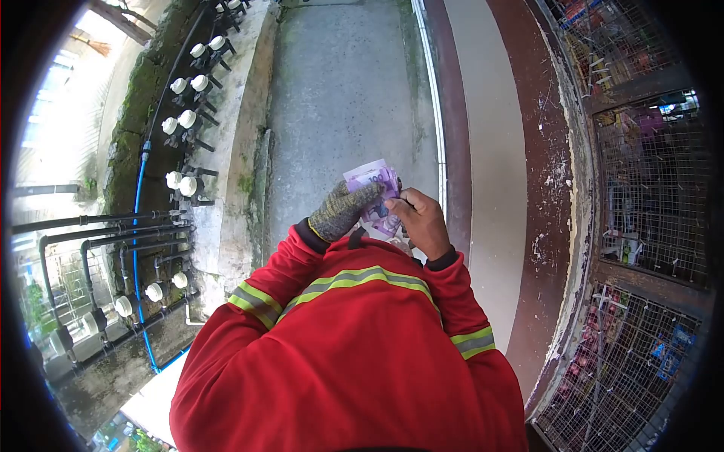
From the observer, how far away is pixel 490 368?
28.7 centimetres

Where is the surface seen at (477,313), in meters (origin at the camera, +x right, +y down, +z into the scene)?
(0.190, 0.146, 0.359)

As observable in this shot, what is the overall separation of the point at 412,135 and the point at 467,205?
611 millimetres

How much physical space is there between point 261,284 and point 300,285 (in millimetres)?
72

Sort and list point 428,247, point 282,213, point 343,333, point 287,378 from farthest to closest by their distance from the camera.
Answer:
point 282,213
point 428,247
point 343,333
point 287,378

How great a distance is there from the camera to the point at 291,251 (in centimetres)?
36.0

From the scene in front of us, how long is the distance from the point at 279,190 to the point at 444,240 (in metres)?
1.222

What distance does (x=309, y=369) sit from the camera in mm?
174

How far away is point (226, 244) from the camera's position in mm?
1104

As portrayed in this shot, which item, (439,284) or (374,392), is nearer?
(374,392)

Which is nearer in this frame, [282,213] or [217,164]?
[217,164]

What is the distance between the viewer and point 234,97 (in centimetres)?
101.8

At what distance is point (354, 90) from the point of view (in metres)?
1.328

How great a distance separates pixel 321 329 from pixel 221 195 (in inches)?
44.59

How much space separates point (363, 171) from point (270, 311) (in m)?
0.280

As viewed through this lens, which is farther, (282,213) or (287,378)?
(282,213)

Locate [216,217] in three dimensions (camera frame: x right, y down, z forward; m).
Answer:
(-0.821, -0.068, 1.049)

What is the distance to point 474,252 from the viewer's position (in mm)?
942

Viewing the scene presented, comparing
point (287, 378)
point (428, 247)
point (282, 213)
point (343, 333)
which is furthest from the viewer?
point (282, 213)

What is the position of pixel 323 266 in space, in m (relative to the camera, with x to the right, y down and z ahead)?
(-0.088, 0.069, 0.437)

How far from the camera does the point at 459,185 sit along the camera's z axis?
42.35 inches

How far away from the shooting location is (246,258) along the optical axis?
1.241 m

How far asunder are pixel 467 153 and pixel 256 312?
101.5 cm
